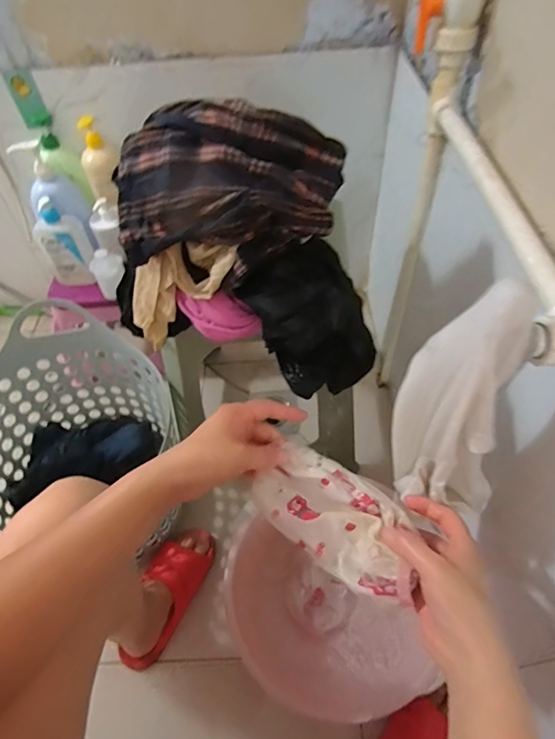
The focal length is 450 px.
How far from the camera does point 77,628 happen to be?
41.4 cm

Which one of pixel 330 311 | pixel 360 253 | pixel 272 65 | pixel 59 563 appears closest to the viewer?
pixel 59 563

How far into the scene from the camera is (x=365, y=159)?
3.379 feet

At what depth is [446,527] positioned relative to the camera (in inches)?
16.11

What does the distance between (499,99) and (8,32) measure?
881mm

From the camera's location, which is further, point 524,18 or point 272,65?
point 272,65

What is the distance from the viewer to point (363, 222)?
3.769 ft

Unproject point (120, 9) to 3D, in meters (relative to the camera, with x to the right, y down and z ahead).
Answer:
(-0.281, -0.645, 0.802)

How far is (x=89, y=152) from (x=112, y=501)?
830 mm

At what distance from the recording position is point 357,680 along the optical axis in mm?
740

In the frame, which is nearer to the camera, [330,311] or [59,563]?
[59,563]

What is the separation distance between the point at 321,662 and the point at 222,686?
173 mm

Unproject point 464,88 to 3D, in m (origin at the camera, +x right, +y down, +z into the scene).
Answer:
(0.253, -0.381, 0.606)

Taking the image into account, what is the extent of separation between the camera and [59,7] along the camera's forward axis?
79.5 centimetres

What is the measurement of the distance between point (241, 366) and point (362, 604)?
644mm

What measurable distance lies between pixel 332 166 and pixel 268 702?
2.694 ft

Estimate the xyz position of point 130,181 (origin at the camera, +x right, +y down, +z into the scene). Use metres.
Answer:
(-0.156, -0.200, 0.476)

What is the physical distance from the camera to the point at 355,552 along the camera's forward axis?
16.39 inches

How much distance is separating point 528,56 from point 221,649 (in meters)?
0.957

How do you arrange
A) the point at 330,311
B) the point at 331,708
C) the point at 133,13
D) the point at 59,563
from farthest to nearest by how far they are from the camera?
the point at 133,13 → the point at 331,708 → the point at 330,311 → the point at 59,563

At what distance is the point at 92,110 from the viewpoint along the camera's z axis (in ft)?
3.099

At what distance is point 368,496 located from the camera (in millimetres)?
436

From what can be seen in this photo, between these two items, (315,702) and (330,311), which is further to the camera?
(315,702)
